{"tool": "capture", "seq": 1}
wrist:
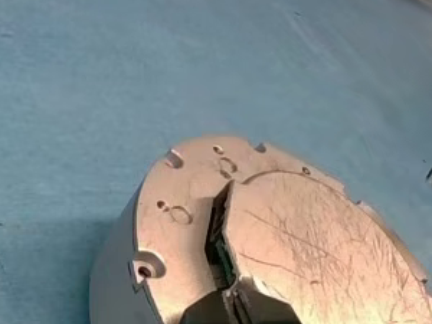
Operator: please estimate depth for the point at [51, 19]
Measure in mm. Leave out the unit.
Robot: 213
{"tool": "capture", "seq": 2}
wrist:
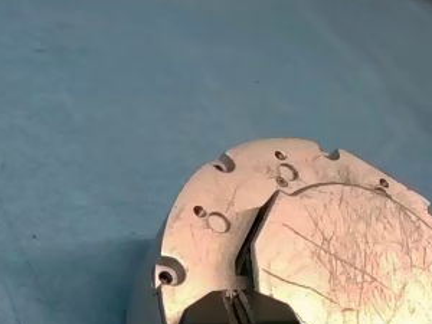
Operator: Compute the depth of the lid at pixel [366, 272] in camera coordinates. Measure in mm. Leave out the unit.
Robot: 122
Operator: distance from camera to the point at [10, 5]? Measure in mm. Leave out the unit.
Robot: 206
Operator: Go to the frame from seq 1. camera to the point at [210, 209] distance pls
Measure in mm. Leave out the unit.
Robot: 126
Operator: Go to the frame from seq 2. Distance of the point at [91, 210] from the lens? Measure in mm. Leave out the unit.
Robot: 157
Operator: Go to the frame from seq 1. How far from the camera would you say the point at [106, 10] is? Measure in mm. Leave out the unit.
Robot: 239
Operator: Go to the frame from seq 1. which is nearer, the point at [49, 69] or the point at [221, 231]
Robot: point at [221, 231]
